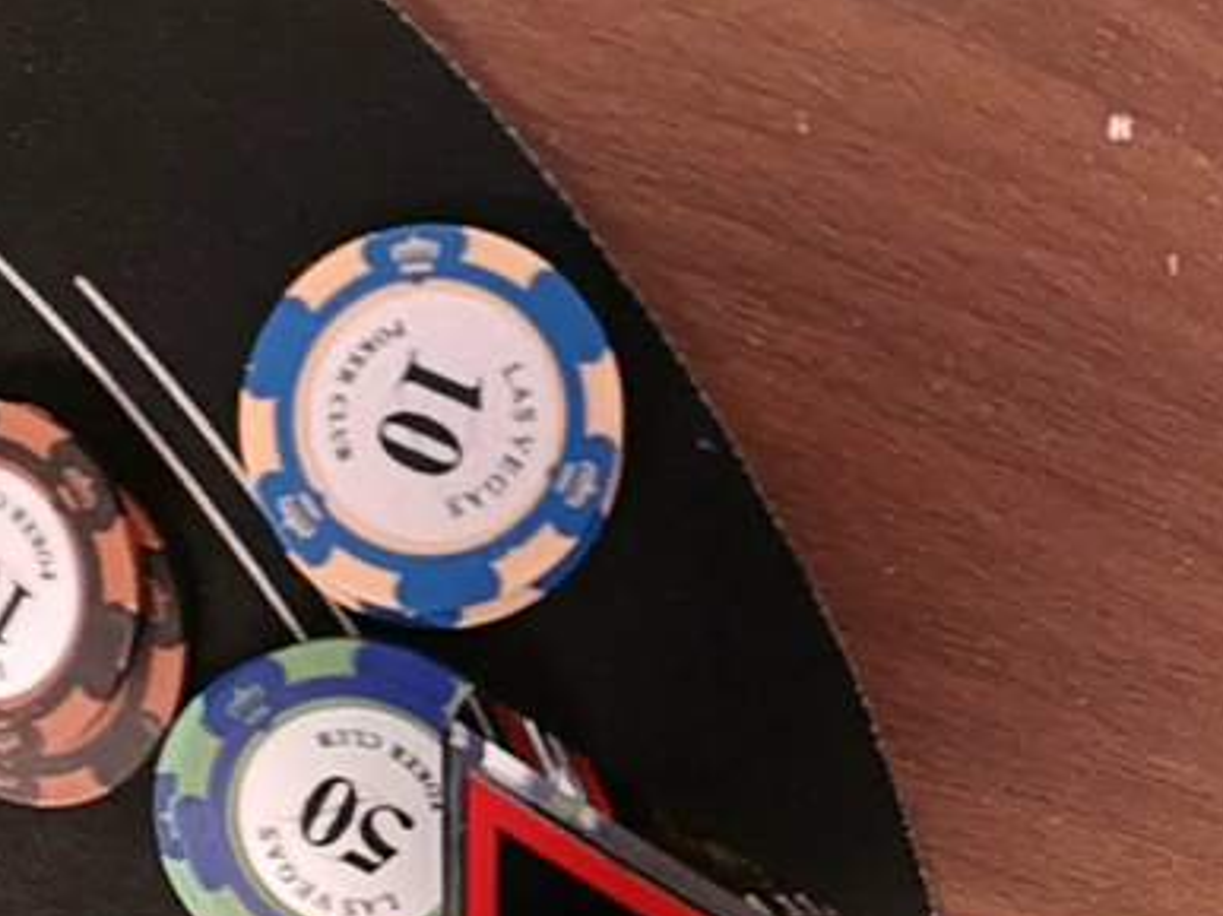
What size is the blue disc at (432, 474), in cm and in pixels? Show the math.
Actual span: about 4.1 cm
Endpoints: (432, 226), (432, 625)
Span in pixels = 625 - 226 = 399 px
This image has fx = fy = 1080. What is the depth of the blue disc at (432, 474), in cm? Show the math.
Distance = focal length * actual span / span in pixels = 1080 * 4.1 / 399 = 11.1 cm
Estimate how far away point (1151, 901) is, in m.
0.14
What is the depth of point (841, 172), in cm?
12.5
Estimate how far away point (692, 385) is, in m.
0.12
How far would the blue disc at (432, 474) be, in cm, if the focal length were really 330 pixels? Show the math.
Distance = focal length * actual span / span in pixels = 330 * 4.1 / 399 = 3.4 cm
